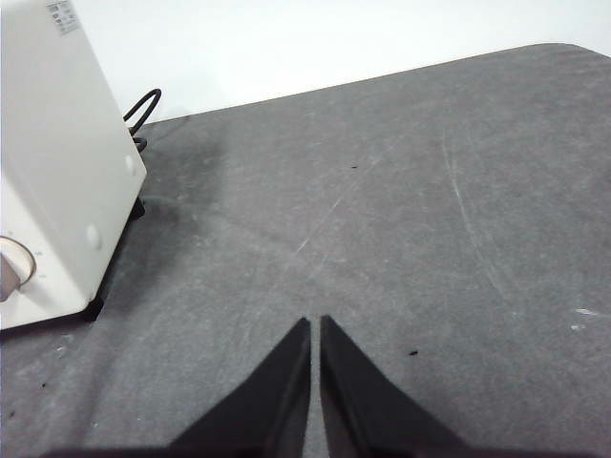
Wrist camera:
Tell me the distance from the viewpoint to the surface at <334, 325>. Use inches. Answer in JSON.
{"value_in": 4.5}
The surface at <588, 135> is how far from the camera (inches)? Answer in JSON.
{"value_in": 16.4}
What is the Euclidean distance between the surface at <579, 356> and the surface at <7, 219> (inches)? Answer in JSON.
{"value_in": 12.7}
